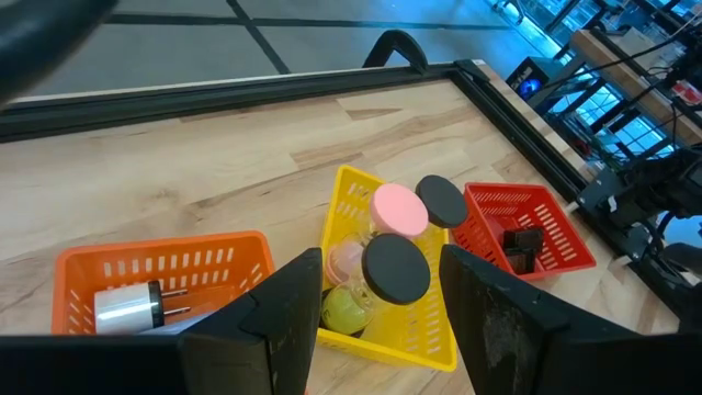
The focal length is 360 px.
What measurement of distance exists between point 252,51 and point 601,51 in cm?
166.0

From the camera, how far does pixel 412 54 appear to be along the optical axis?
574 millimetres

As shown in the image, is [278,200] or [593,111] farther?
[593,111]

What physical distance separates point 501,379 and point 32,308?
10.43 inches

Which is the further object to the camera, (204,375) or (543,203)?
(543,203)

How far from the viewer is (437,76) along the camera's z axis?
62.1 centimetres

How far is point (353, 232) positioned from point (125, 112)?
228 millimetres

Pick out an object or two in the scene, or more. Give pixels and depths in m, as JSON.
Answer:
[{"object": "pink cylinder", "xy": [399, 211], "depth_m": 0.247}]

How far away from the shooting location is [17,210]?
238 mm

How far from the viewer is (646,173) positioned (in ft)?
1.656

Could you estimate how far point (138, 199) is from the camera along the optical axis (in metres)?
0.278

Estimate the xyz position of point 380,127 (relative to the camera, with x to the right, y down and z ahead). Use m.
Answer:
(0.036, -0.098, 0.474)

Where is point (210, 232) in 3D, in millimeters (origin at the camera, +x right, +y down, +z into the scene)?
(-117, 25, 288)

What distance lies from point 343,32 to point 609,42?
5.148 ft

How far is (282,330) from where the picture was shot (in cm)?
6.3

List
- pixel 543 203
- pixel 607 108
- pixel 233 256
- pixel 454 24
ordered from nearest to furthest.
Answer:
pixel 233 256 → pixel 543 203 → pixel 607 108 → pixel 454 24

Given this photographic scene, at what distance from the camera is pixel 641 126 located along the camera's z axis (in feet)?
8.657

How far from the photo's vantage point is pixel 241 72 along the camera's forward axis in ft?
5.775
